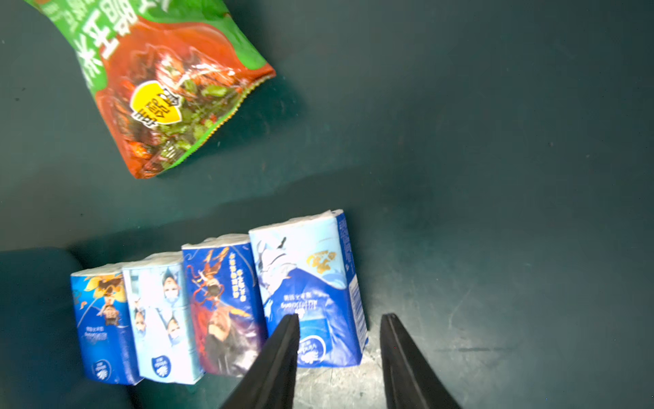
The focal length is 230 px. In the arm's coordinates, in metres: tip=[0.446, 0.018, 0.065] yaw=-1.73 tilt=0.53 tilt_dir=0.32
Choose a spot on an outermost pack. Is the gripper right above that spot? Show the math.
Outermost pack: pixel (311, 283)
Where the gripper would land: (342, 308)
Offset right in the picture ≈ -0.016 m
Offset up in the picture ≈ 0.011 m
Picture right, in the arm's axes = (cos(yaw), sin(yaw)) = (cos(-1.73), sin(-1.73)) = (-0.159, -0.987)
Picture up, in the arm's axes = (-sin(yaw), cos(yaw)) = (0.987, -0.159)
Move = offset right × picture right + offset up × picture up = -0.016 × (-0.159, -0.987) + 0.011 × (0.987, -0.159) = (0.013, 0.014) m
New position = tip + move = (0.446, 0.018) + (0.013, 0.014) = (0.459, 0.032) m
Length of the move = √(0.013² + 0.014²) = 0.019 m
Lined up (within 0.02 m)? 0.019 < 0.02, so yes
